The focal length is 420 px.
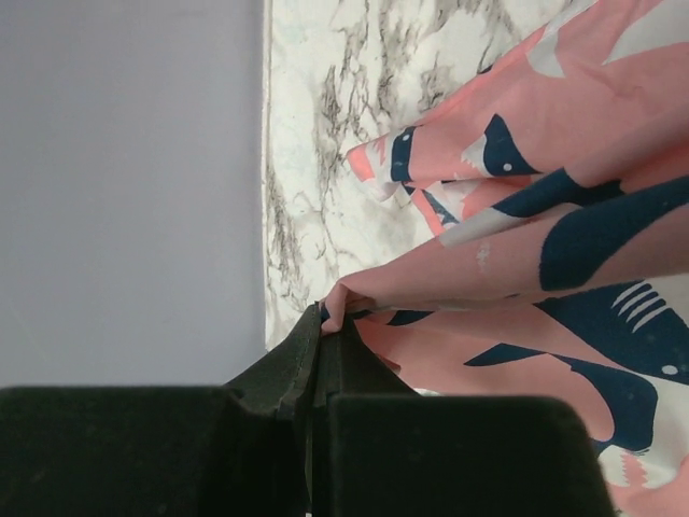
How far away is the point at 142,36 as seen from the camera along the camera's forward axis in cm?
28.3

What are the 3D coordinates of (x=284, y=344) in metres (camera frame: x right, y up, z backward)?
(-0.015, -0.020, -0.103)

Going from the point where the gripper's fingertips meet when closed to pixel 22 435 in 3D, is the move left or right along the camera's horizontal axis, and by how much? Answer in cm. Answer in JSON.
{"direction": "left", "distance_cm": 1.8}

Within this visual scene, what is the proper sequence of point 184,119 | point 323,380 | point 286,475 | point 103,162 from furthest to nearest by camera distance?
point 184,119 → point 103,162 → point 323,380 → point 286,475

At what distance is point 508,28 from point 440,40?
0.131 feet

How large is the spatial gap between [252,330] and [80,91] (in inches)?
15.29

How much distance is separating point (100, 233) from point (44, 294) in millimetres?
67

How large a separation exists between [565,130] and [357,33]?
0.158m

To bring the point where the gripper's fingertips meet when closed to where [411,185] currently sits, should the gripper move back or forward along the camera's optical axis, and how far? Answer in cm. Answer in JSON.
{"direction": "forward", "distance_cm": 11.8}

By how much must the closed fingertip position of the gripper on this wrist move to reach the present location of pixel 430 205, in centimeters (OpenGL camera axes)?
(6.0, 5.6, -12.3)

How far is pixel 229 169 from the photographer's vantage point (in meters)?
0.404

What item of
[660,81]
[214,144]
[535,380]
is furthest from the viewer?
[214,144]

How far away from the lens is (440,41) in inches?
9.19

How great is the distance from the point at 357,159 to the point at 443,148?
8.5 cm

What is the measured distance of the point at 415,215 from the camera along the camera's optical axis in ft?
0.995

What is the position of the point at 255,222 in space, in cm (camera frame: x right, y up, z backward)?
(-10.3, 4.6, -47.4)

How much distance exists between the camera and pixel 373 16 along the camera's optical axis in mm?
259

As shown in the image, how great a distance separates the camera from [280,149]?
39.0cm

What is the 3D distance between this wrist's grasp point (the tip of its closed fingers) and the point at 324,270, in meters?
0.275

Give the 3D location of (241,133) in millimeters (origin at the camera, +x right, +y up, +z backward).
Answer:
(-97, 121, -388)

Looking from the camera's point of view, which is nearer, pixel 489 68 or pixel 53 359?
pixel 489 68

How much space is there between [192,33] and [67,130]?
0.111m

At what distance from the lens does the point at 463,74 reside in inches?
9.14

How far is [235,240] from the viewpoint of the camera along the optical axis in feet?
1.535

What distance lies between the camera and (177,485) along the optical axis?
30 millimetres
